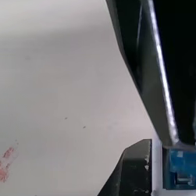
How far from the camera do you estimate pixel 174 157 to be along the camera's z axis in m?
0.062

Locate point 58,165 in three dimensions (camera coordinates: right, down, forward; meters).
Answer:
(-0.014, 0.025, 0.116)

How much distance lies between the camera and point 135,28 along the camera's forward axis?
6.5 cm

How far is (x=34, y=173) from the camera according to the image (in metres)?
0.116

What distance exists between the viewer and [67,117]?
130 millimetres

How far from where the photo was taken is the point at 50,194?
0.109 m

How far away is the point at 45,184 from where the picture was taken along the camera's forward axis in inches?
4.40

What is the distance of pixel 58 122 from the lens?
129mm

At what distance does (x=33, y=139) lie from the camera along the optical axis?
0.125 meters

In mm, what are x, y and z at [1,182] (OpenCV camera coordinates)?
(-35, 31, 116)

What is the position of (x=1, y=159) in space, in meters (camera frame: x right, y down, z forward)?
(-0.036, 0.024, 0.123)

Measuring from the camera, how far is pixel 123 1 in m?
0.063
